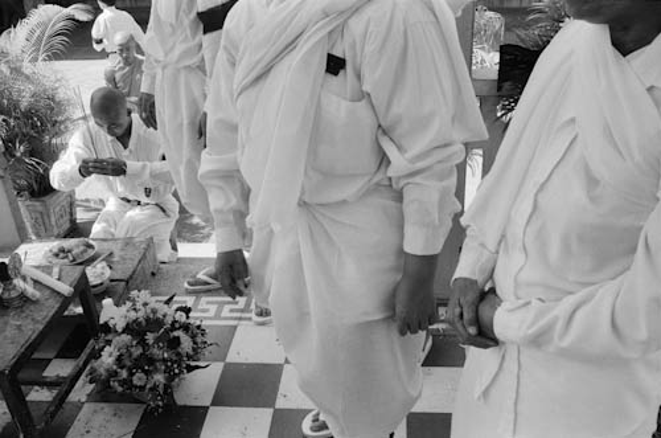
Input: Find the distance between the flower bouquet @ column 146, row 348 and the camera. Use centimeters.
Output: ~283.2 cm
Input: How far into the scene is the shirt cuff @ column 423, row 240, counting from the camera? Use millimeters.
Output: ~2194 mm
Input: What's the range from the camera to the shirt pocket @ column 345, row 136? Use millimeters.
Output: ~2130 mm
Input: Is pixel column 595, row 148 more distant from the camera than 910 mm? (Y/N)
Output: Y
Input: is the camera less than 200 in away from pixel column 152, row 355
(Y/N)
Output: Y
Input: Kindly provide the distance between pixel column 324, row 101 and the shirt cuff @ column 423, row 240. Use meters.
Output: ~0.385 m
